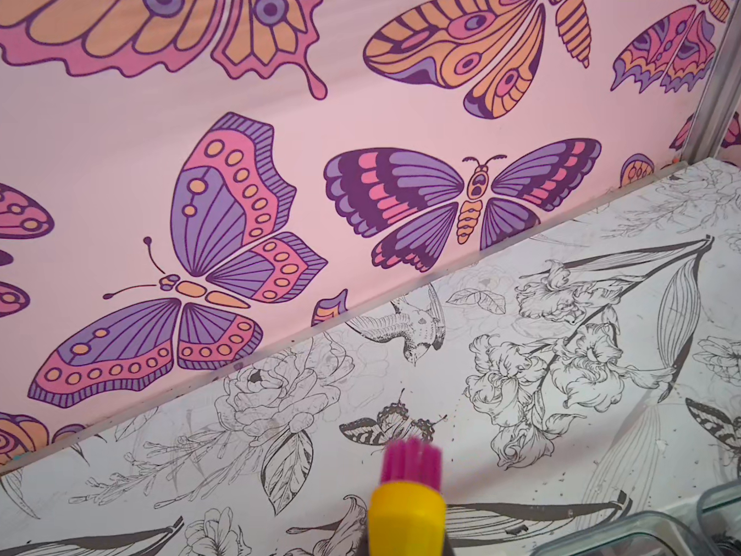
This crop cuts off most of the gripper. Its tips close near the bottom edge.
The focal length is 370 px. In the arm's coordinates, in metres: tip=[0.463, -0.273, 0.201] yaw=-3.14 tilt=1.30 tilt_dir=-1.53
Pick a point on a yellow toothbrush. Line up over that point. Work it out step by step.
Yellow toothbrush: at (405, 531)
Spot straight below the gripper: (407, 532)
Gap right in the picture ≈ 0.003 m
Gap up in the picture ≈ -0.010 m
Picture right, in the arm's axes = (cos(yaw), sin(yaw)) = (cos(-3.14), sin(-3.14)) = (-1.000, -0.002)
Picture up, in the arm's axes = (-sin(yaw), cos(yaw)) = (0.002, -1.000)
Move = gap right * picture right + gap up * picture up = 0.003 * (-1.000, -0.002) + (-0.010) * (0.002, -1.000) = (-0.003, 0.010) m
Target = tip + move = (0.463, -0.273) + (-0.003, 0.010) = (0.460, -0.263) m
Length of the move = sqrt((-0.003)^2 + 0.010^2) = 0.010 m
Lined up before the move (within 0.02 m)? 0.010 < 0.02, so yes
